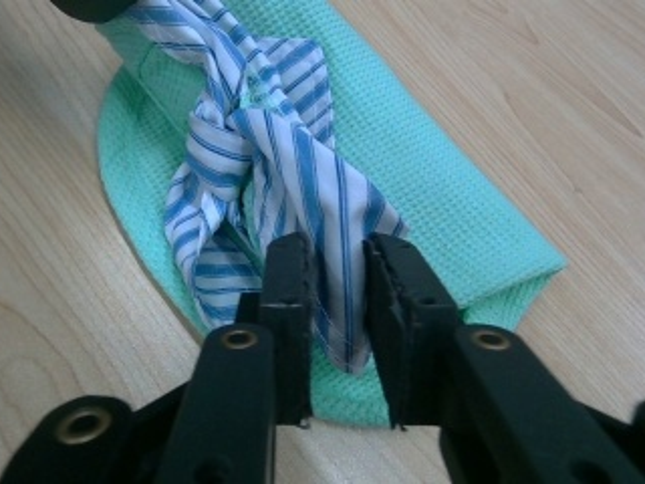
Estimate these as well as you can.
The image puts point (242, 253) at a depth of 4.6in.
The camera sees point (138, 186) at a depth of 5.8in.
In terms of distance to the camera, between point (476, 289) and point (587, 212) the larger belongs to point (587, 212).
